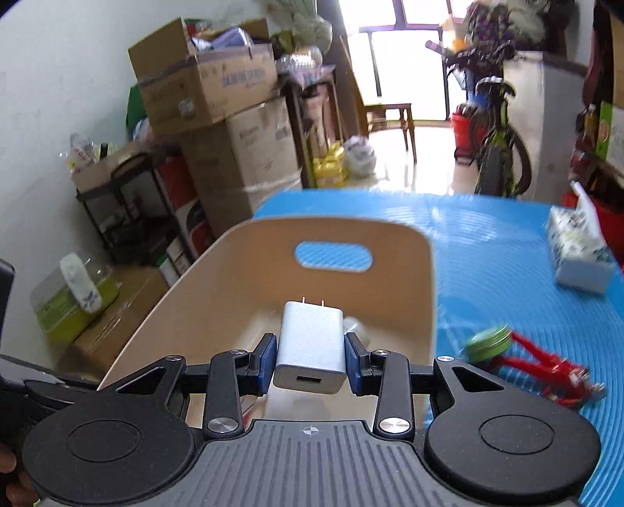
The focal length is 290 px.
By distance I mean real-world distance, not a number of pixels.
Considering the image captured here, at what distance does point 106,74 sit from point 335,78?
1384 mm

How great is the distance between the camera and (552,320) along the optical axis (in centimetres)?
25.2

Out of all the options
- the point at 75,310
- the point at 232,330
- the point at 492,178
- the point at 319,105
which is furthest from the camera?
the point at 319,105

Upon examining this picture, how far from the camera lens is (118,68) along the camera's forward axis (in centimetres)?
89.0

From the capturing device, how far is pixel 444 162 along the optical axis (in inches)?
71.05

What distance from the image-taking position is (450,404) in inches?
2.58

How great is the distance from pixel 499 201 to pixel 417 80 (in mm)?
2728

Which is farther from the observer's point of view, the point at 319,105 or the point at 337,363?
the point at 319,105

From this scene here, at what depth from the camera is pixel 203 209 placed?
108.9 centimetres

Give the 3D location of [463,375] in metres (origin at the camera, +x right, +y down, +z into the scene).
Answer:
(0.048, 0.032, 0.079)

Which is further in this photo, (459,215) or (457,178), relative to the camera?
(457,178)

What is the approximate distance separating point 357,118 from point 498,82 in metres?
1.330

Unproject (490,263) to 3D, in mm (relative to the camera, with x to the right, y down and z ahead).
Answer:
(246, -16, 347)

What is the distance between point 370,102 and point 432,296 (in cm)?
195.9

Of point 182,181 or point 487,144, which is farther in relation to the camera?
point 182,181

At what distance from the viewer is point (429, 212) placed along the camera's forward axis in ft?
1.524

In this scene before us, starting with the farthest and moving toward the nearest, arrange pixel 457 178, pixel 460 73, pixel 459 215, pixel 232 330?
pixel 457 178
pixel 460 73
pixel 459 215
pixel 232 330

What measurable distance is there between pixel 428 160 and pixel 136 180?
1833 mm

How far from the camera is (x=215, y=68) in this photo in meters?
0.673

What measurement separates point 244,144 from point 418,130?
2277 millimetres

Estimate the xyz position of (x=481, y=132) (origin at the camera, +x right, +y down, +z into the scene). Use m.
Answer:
(0.995, -0.834, 1.336)

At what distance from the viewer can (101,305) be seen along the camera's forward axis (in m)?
0.743

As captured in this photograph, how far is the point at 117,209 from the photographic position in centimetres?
101.3
